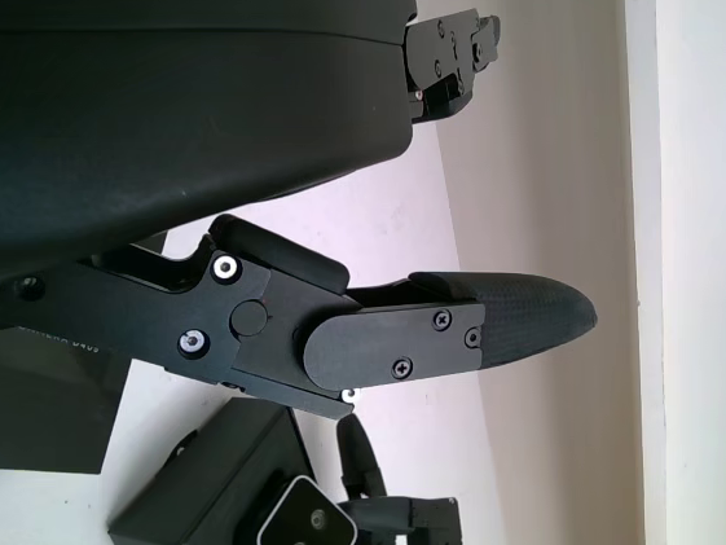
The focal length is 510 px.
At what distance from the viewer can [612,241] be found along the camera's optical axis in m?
0.457

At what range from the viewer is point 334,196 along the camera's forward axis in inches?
12.03

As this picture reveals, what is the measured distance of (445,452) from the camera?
467mm

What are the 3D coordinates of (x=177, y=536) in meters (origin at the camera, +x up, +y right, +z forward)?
(-0.082, -0.057, 0.159)

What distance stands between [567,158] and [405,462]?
0.290m

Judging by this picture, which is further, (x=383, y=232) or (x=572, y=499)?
(x=572, y=499)

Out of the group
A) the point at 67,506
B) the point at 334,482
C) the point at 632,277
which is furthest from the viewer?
the point at 632,277

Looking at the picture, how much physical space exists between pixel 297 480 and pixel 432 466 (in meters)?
0.273

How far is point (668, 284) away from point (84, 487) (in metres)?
0.496

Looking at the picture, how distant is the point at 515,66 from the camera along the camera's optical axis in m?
0.424

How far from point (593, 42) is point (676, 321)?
28.0cm

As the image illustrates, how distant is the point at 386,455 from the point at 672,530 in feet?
1.490

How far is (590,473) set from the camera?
580 mm

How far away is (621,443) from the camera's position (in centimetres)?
54.9

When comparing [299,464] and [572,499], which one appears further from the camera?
[572,499]

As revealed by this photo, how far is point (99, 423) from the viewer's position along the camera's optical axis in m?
0.133

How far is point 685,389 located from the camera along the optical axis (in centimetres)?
52.0

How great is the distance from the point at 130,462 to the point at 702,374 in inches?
21.14

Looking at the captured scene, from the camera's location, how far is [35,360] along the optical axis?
0.393 feet

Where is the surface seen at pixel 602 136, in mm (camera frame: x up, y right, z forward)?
(115, 203, 422)

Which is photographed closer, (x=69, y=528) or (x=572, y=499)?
(x=69, y=528)

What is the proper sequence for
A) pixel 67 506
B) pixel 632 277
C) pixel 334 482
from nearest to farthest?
pixel 67 506
pixel 334 482
pixel 632 277

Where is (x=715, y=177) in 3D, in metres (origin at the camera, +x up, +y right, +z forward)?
(0.082, 0.304, 0.430)
